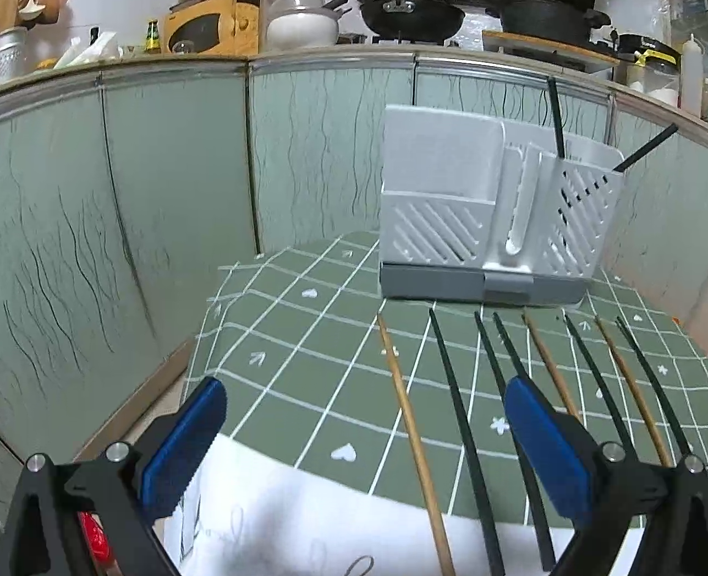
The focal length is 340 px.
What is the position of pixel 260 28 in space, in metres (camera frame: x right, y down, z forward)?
(-0.313, -0.845, 0.837)

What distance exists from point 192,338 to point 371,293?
0.665 metres

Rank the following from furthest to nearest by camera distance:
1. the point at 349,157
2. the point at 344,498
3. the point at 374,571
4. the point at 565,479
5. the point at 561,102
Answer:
the point at 349,157 > the point at 561,102 > the point at 344,498 > the point at 374,571 > the point at 565,479

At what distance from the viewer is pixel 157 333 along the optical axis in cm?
69.5

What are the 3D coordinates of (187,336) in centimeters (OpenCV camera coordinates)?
(-43.6, 12.5, 80.2)

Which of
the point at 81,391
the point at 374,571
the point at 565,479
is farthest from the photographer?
the point at 81,391

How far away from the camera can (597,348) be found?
269mm

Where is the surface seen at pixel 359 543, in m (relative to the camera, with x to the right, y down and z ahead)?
(0.002, 0.136, 0.144)

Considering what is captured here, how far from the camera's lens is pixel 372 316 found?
0.316 metres

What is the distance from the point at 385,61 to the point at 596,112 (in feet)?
1.577

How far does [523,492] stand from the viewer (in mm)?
163

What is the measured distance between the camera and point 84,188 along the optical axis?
44.0 centimetres

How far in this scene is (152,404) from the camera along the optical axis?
2.316 ft

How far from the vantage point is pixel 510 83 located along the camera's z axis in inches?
22.25

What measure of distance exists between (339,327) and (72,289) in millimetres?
525

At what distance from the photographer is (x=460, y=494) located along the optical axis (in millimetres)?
168

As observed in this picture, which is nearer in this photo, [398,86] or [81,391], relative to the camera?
[81,391]

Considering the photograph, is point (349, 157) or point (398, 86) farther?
point (349, 157)

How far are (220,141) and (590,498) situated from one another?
0.908 m

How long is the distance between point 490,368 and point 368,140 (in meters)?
0.647

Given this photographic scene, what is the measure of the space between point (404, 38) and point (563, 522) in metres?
1.116

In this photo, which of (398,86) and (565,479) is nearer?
(565,479)

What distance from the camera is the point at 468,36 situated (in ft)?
3.101
